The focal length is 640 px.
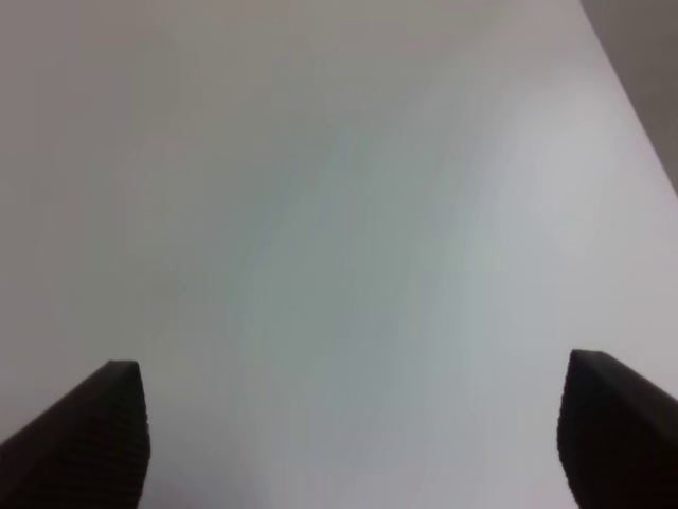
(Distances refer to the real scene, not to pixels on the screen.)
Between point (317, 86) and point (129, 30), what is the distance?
0.172 m

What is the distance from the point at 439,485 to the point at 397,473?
2.1 cm

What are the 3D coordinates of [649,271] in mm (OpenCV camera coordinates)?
(196, 9, 402)

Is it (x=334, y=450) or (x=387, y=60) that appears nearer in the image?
(x=334, y=450)

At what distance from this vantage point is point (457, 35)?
0.546 meters

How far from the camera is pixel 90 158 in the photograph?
0.454m

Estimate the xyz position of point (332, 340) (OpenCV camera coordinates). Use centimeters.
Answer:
(-0.3, 4.8, 36.9)

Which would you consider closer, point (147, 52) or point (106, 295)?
point (106, 295)

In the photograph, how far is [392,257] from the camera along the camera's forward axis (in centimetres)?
40.6

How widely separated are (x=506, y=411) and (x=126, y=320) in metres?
0.221

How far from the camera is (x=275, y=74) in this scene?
0.511 metres

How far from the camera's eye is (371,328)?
1.228 ft

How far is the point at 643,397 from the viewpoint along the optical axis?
98 millimetres

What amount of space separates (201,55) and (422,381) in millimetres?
327

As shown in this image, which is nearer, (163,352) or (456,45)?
(163,352)

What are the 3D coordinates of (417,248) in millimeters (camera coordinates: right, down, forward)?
(52, -6, 411)

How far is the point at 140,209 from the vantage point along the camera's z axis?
0.427 metres

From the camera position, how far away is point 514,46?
1.766ft

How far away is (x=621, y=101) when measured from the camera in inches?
19.67

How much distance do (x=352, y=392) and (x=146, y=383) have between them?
0.112m

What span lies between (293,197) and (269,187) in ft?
0.065
